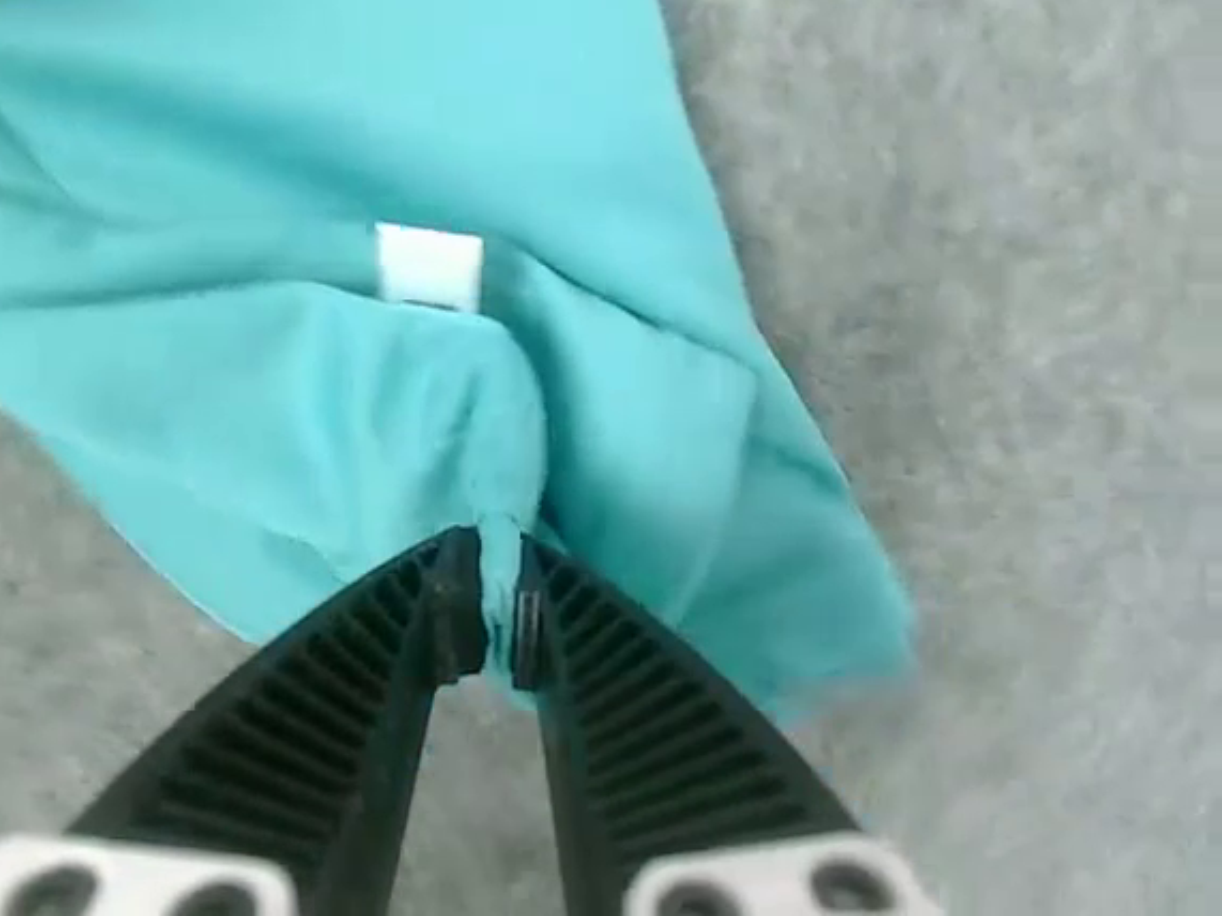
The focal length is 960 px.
### real length of the white label at x=431, y=266? I need it in meters.
about 0.016 metres

### Tell me how far into the scene the white label at x=431, y=266 sits, measured from the camera. I need it in meters.
about 0.149 metres

### will need to grip the white label at x=431, y=266, how wide is it
I need it in meters.
about 0.012 metres

### How far away from the viewer does the teal shirt at x=279, y=277 sit? I need it in meters.
about 0.148 metres

### If you stretched a string from the teal shirt at x=279, y=277 straight to the white label at x=431, y=266, how long would it be? I need it in meters.
about 0.023 metres

